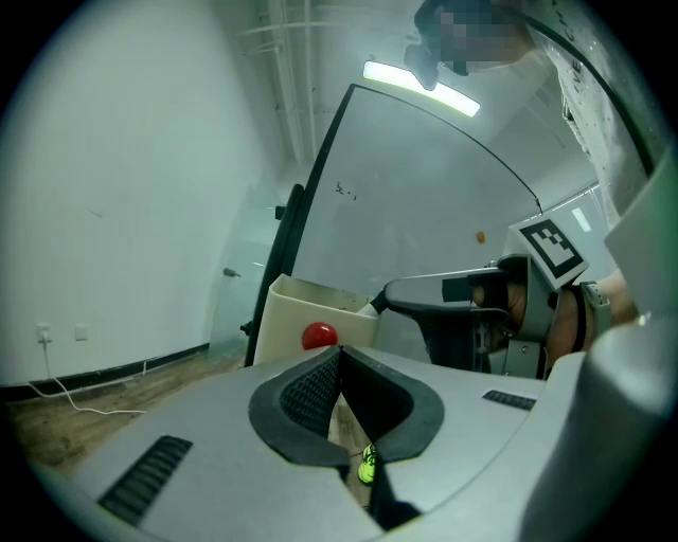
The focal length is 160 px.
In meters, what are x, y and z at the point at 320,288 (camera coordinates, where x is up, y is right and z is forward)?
(-0.023, -0.023, 0.201)

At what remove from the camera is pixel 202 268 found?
1.382 m

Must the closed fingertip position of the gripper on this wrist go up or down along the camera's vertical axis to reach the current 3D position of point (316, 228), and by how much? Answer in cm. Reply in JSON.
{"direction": "up", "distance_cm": 12.7}

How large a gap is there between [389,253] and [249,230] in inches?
87.58

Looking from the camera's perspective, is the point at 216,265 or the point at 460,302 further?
the point at 216,265

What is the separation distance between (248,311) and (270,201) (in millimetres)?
1733

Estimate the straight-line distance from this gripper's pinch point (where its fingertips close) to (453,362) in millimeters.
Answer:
103

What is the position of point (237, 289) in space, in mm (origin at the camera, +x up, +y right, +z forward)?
(-261, -1357, 1945)

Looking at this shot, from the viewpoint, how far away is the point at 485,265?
0.325 metres

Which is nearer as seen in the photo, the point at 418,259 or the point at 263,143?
the point at 418,259

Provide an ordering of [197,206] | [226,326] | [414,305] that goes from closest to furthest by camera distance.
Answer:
[414,305]
[197,206]
[226,326]

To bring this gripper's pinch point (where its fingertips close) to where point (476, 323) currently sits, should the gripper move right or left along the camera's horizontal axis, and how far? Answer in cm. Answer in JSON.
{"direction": "right", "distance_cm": 10.9}

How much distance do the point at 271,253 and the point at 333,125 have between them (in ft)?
1.191

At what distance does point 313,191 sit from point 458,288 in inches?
10.93

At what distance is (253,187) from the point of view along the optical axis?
6.247ft

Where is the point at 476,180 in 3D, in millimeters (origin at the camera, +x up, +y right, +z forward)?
(291, 445, 383)

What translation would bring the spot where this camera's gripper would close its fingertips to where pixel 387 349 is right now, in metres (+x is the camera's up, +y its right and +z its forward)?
(-0.083, 0.075, 0.140)

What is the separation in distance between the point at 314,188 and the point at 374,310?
0.810ft

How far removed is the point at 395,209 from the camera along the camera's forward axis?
30.4 centimetres

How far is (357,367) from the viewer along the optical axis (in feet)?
0.293

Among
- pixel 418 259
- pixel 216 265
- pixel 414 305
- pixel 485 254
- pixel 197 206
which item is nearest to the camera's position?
pixel 414 305

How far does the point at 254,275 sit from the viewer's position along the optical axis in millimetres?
2236

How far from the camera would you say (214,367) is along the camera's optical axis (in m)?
1.380

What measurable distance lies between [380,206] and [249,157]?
225.0 cm

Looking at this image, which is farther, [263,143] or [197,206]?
[263,143]

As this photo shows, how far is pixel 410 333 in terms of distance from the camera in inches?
10.27

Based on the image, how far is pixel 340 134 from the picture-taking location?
322 mm
